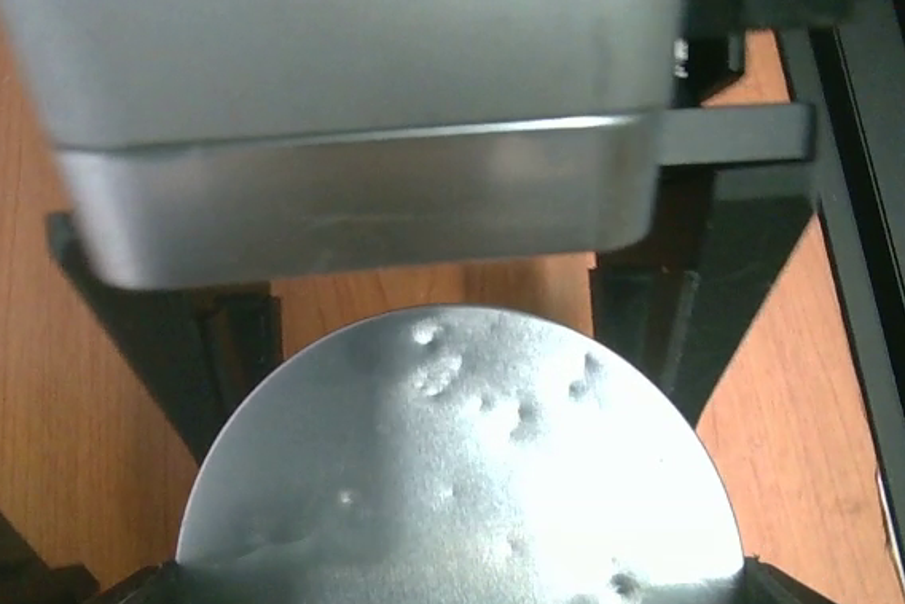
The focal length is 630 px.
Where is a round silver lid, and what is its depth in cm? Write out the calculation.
Position in the image: (459, 539)
Opposite edges: (180, 533), (738, 533)
Apparent size = 738 - 180 = 558 px
Physical size: about 8.2 cm
Depth = focal length * physical size / apparent size = 630 * 8.2 / 558 = 9.3 cm
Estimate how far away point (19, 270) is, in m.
0.218
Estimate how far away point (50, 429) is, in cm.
20.6
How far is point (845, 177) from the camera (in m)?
0.201
